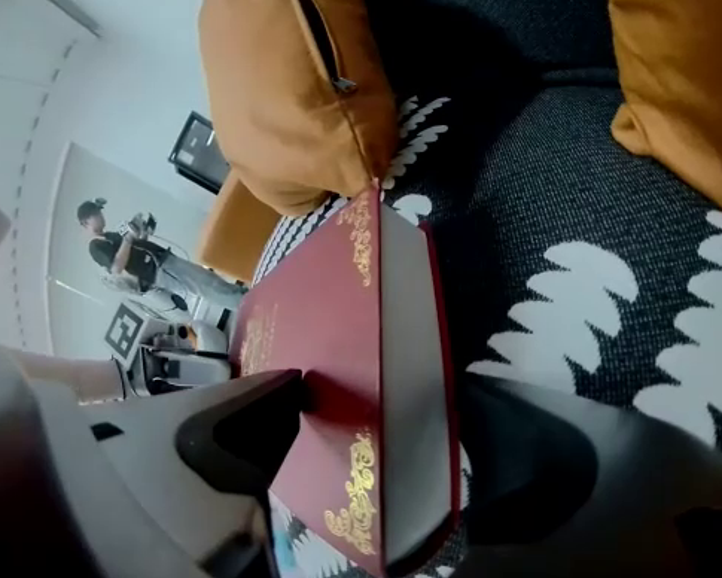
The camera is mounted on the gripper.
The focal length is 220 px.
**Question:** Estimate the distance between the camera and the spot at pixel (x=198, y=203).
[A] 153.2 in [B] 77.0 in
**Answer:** [B] 77.0 in

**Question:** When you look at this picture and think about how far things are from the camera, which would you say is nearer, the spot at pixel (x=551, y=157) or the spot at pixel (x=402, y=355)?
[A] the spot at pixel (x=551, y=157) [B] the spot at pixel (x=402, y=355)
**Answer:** [B] the spot at pixel (x=402, y=355)

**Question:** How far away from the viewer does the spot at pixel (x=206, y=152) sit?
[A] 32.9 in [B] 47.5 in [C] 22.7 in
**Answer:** [B] 47.5 in

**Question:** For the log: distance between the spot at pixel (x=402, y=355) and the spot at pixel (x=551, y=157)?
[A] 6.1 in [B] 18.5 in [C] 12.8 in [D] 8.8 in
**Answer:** [A] 6.1 in

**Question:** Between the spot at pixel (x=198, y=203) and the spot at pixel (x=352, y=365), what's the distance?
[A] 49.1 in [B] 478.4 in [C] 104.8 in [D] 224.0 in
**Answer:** [C] 104.8 in

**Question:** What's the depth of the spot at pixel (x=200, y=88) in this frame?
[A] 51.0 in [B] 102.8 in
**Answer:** [A] 51.0 in

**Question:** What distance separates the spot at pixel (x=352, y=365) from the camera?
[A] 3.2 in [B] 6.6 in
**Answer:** [A] 3.2 in

